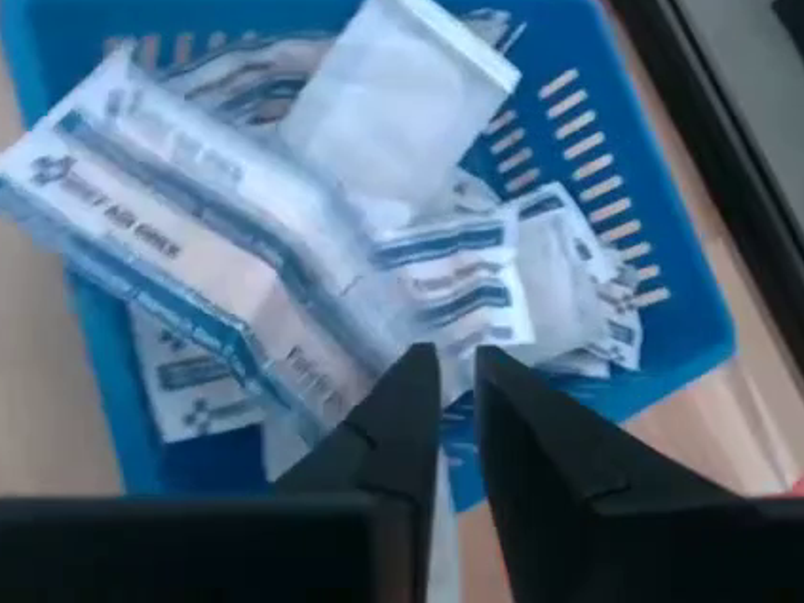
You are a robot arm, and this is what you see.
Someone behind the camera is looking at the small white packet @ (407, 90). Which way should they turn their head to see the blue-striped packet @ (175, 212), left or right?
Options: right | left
left
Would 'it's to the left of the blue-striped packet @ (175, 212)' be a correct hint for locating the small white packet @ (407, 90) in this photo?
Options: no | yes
no
